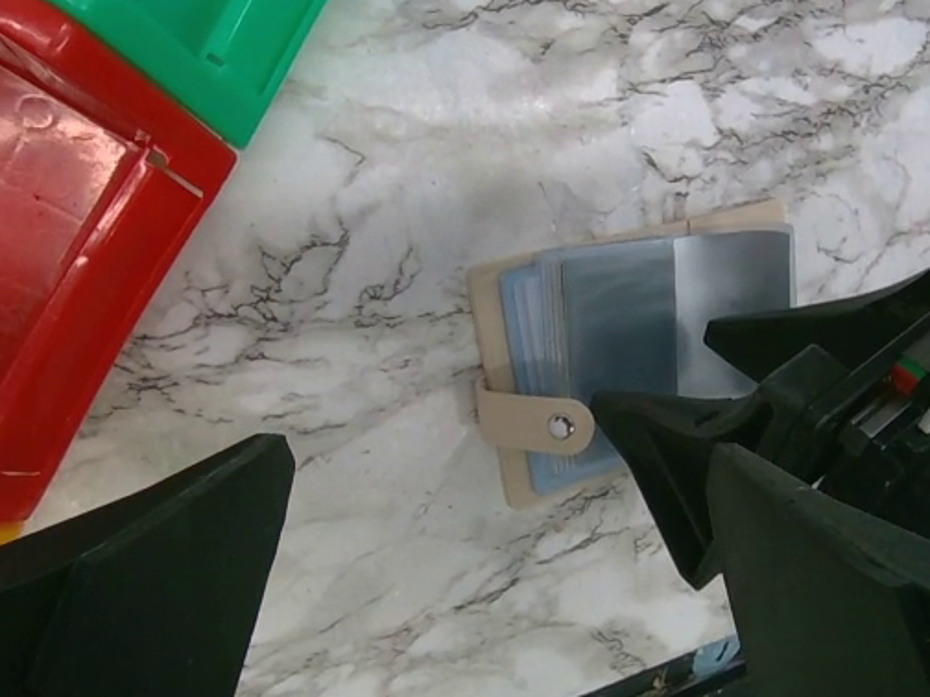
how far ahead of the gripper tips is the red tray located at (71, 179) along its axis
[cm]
9.2 centimetres forward.
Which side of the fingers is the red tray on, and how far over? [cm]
Probably 12.2 centimetres to the left.
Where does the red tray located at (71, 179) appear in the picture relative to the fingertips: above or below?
The red tray located at (71, 179) appears above the fingertips in the picture.
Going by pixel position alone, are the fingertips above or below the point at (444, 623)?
In the photo, the fingertips are above the point at (444, 623).
